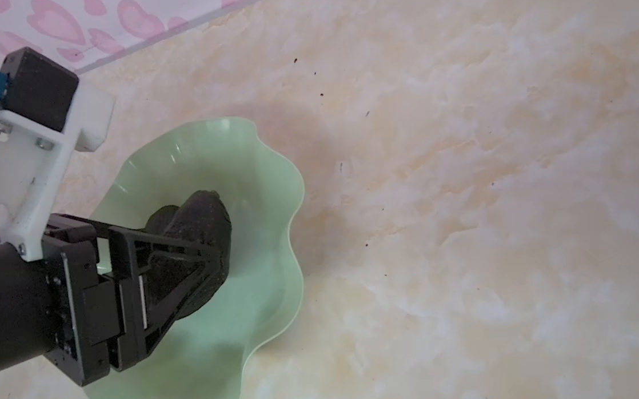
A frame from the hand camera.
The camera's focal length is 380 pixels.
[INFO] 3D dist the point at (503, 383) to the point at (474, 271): 2.5 inches.
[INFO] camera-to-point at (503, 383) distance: 8.9 inches.
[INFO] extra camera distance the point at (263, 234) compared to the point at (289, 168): 2.0 inches.
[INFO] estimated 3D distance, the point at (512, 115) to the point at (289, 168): 6.3 inches.
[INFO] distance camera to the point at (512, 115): 11.0 inches.
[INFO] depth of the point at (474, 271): 10.0 inches.
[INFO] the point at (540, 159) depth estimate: 10.3 inches.
